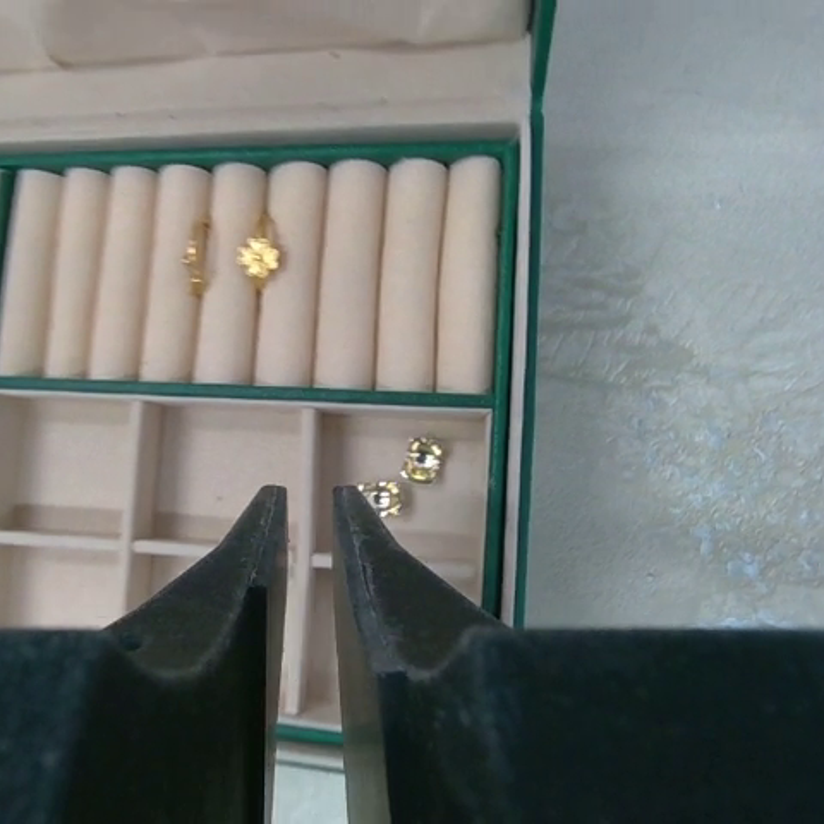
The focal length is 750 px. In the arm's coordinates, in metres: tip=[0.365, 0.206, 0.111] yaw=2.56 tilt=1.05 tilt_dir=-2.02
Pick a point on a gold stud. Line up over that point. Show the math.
Gold stud: pixel (426, 450)
Where the gripper would land: (377, 511)
Gap right in the picture ~ 0.020 m
Gap up in the picture ~ 0.015 m
Picture right, in the arm's axes = (cos(yaw), sin(yaw)) = (cos(2.56), sin(2.56)) = (-0.836, 0.549)
Picture up, in the arm's axes = (-sin(yaw), cos(yaw)) = (-0.549, -0.836)
Move = gap right * picture right + gap up * picture up = 0.020 * (-0.836, 0.549) + 0.015 * (-0.549, -0.836) = (-0.025, -0.002) m
Goal = tip + move = (0.365, 0.206) + (-0.025, -0.002) = (0.340, 0.204) m
Length of the move = sqrt((-0.025)**2 + (-0.002)**2) = 0.025 m
Lined up before the move (within 0.02 m)? 0.025 >= 0.02, so no
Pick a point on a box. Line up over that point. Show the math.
Box: pixel (0, 490)
Where the gripper would land: (377, 511)
Gap right in the picture ~ -0.103 m
Gap up in the picture ~ 0.006 m
Picture right, in the arm's axes = (cos(yaw), sin(yaw)) = (cos(2.56), sin(2.56)) = (-0.836, 0.549)
Picture up, in the arm's axes = (-sin(yaw), cos(yaw)) = (-0.549, -0.836)
Move = gap right * picture right + gap up * picture up = -0.103 * (-0.836, 0.549) + 0.006 * (-0.549, -0.836) = (0.083, -0.062) m
Goal = tip + move = (0.365, 0.206) + (0.083, -0.062) = (0.448, 0.144) m
Length of the move = sqrt(0.083**2 + (-0.062)**2) = 0.104 m
Lined up before the move (within 0.02 m)? 0.104 >= 0.02, so no
